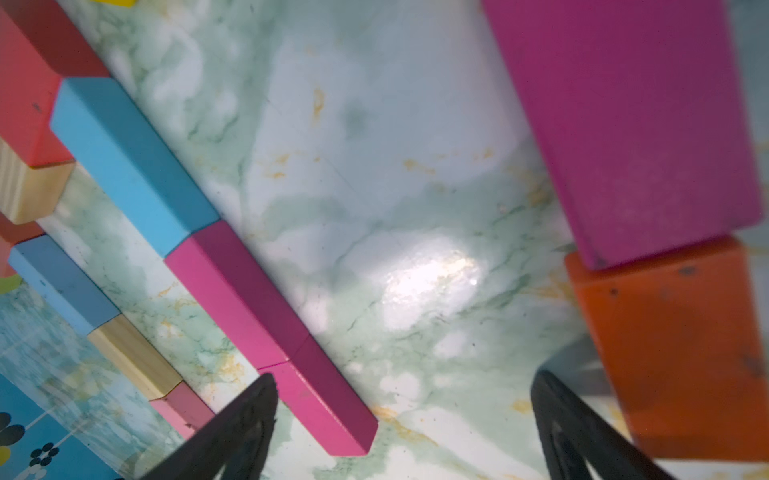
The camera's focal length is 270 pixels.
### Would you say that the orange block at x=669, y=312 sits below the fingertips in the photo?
No.

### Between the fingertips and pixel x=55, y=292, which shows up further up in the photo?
Pixel x=55, y=292 is further up in the photo.

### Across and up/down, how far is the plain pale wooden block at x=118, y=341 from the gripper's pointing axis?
To center the plain pale wooden block at x=118, y=341 on the tool axis, the gripper moves 18.6 centimetres left and 4.9 centimetres down.

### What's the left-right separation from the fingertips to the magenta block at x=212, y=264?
Roughly 7.2 centimetres left for the magenta block at x=212, y=264.

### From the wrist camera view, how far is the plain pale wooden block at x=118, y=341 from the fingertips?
Approximately 20.3 centimetres.

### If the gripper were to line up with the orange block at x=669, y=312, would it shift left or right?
Right, as far as I can tell.

